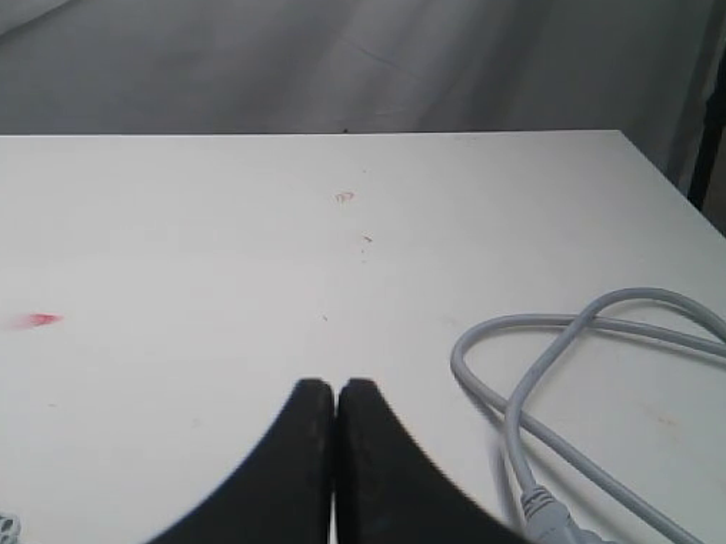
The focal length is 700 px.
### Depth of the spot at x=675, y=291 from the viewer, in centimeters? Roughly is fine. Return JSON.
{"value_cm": 47}

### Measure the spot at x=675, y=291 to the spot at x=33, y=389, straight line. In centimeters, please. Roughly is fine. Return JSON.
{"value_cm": 39}

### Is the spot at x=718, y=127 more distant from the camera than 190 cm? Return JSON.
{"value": false}

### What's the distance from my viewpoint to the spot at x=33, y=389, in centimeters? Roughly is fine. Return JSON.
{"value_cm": 37}

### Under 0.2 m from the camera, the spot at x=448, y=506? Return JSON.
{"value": true}

